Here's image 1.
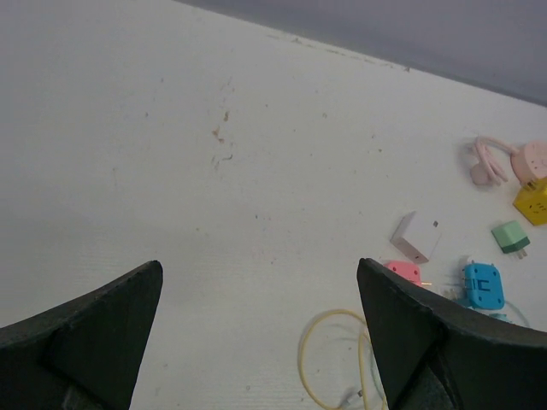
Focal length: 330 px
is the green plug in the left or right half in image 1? right
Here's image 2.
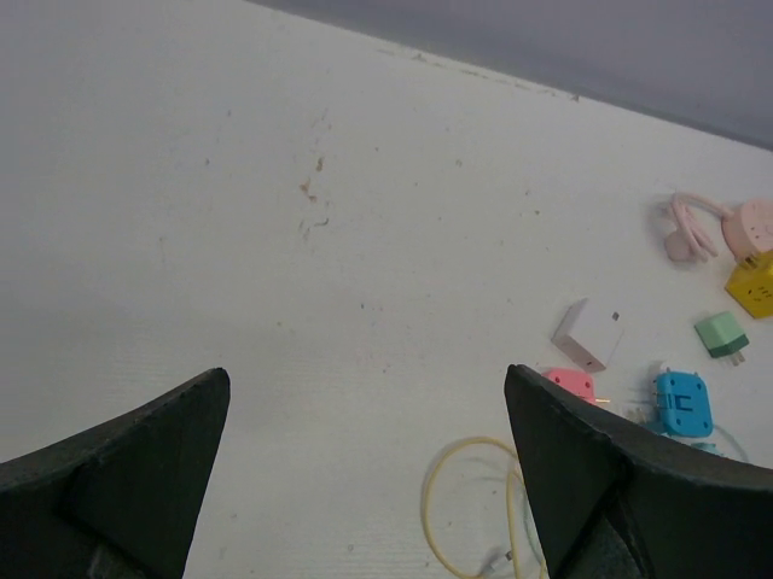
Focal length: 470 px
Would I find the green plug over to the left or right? right
